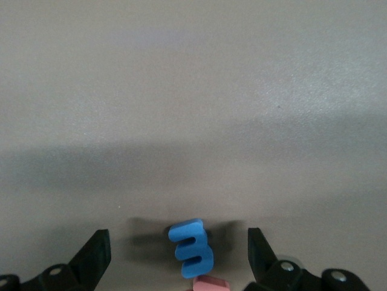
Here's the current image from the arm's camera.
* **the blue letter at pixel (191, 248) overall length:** 38 millimeters
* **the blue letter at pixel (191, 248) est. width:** 24 millimeters
